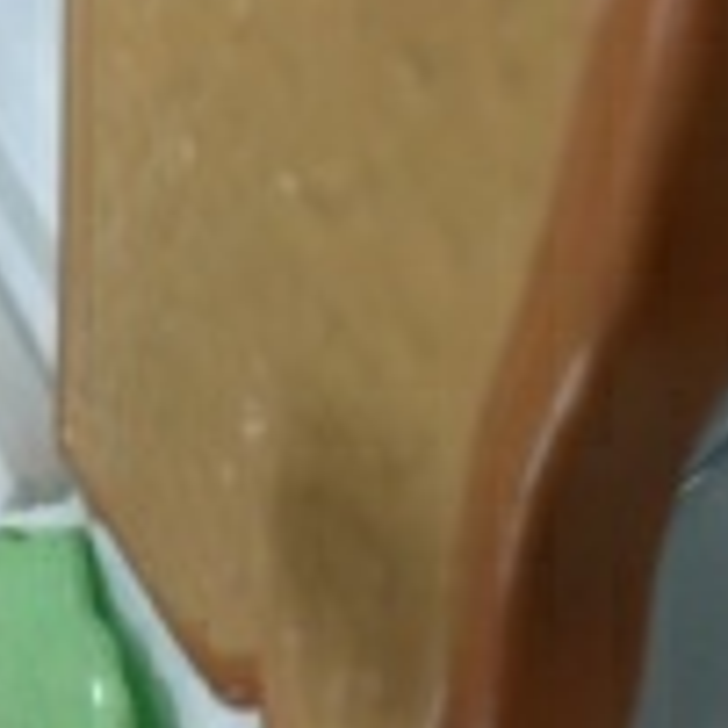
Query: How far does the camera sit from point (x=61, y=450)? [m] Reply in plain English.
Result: By my estimate, point (x=61, y=450) is 0.131 meters from the camera.
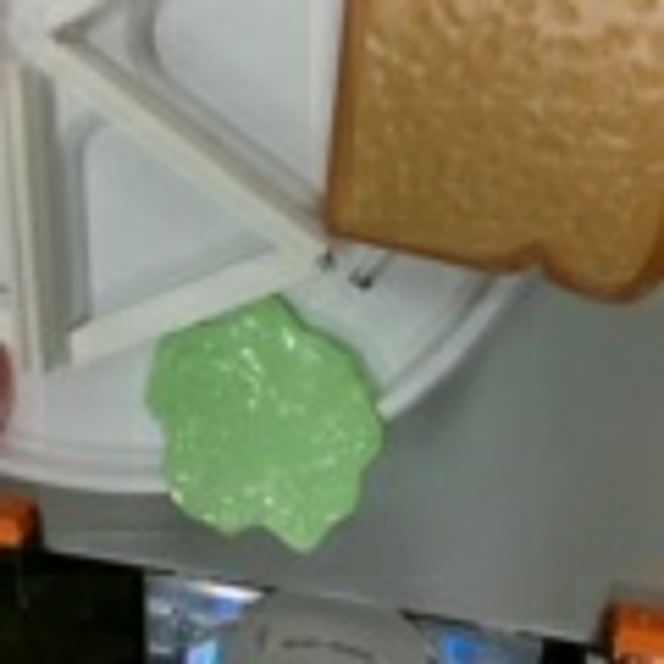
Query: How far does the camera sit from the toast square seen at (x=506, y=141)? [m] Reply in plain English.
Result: By my estimate, the toast square seen at (x=506, y=141) is 0.186 meters from the camera.
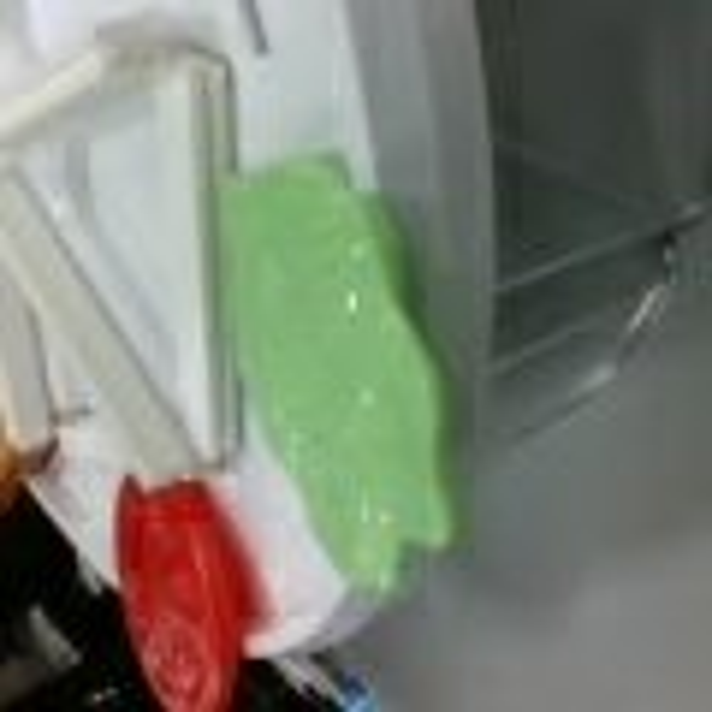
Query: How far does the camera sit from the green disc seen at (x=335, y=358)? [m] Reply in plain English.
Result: By my estimate, the green disc seen at (x=335, y=358) is 0.135 meters from the camera.
